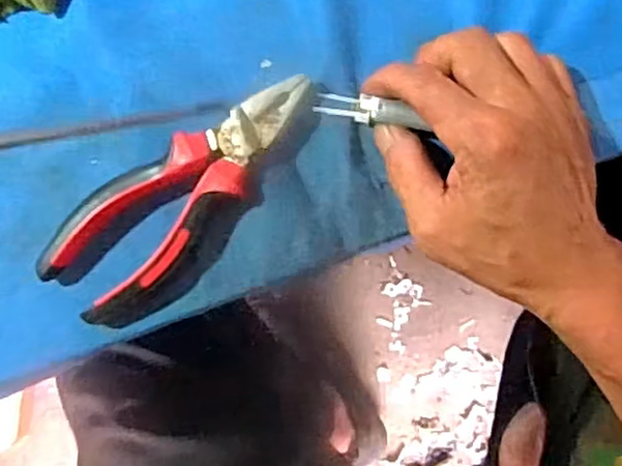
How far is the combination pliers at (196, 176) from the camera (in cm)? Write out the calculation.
Opposite edges: (42, 281), (313, 85)
Physical size across the line of sight ≈ 16.9 cm
Size in pixels = √((313 - 42)² + (281 - 85)²) = 334 px
Focal length ≈ 700 px
Distance = focal length · physical size / size in pixels = 700 · 16.9 / 334 = 35.4 cm
